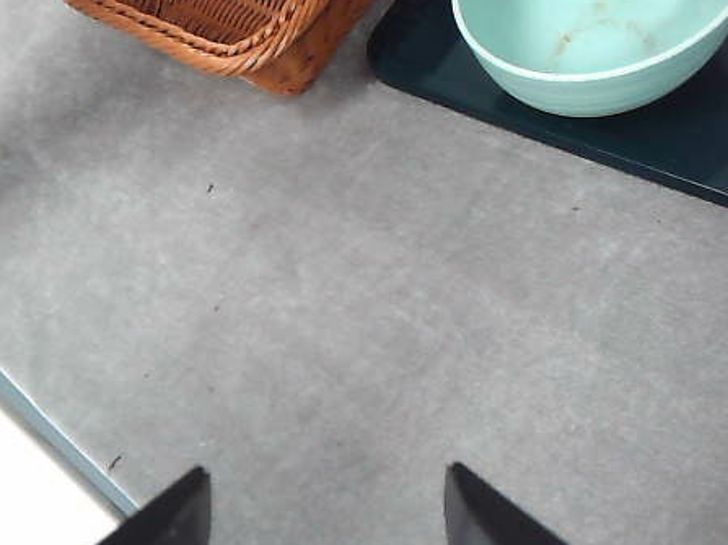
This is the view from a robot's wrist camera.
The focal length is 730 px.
If the gripper moves 6 in in the direction it points, is it still short of the bowl at x=588, y=18, or not? Answer yes or no. Yes.
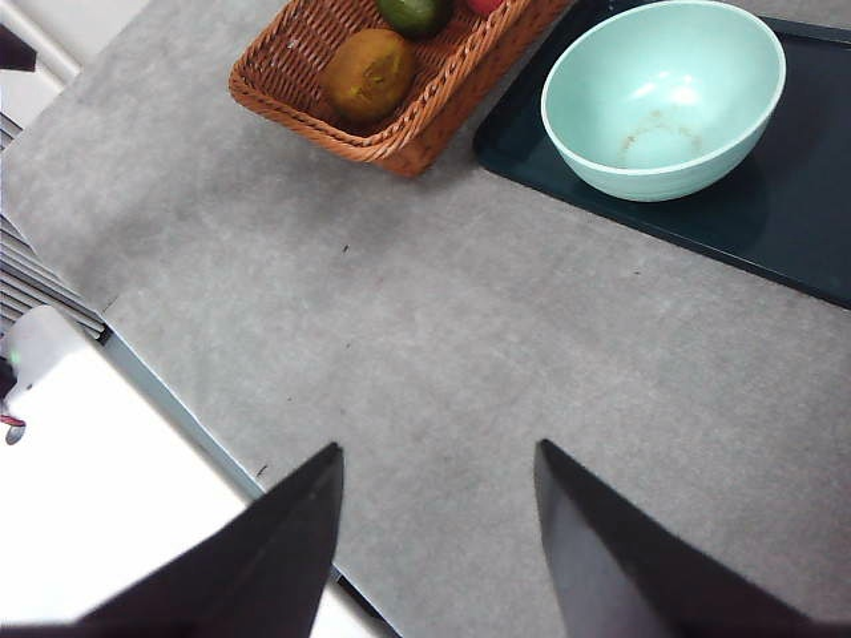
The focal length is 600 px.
If the gripper moves 10 in in the direction it points, is it still short of the green fruit at x=412, y=23, or not? Answer yes or no. Yes.
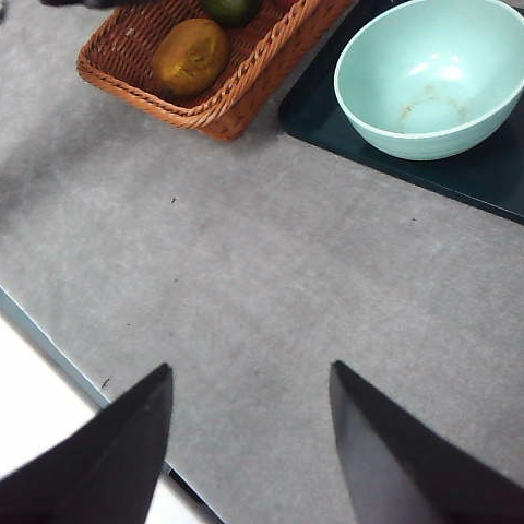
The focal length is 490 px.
If the gripper moves 8 in in the direction it points, is it still short of the bowl at x=432, y=75, or not? Answer yes or no. Yes.
